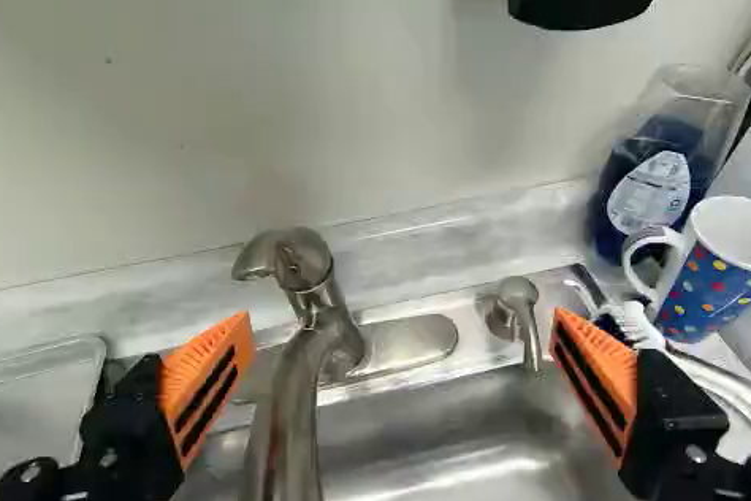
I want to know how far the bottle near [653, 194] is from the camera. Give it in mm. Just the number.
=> 357
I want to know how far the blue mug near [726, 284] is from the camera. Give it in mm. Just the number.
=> 313
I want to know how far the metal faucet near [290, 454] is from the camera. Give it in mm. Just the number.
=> 174
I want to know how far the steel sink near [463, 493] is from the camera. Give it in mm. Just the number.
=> 484
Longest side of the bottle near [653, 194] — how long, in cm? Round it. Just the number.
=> 21
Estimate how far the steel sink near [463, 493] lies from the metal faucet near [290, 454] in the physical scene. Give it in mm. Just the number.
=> 413
